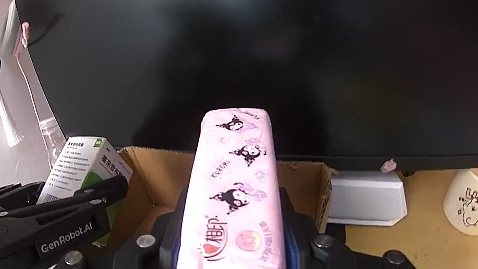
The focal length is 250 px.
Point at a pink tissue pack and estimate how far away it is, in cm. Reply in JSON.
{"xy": [231, 265], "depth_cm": 7.0}
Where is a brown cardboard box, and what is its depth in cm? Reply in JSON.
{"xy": [162, 173], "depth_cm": 28.3}
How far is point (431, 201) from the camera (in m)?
0.26
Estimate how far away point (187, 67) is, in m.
0.21
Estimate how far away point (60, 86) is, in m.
0.27
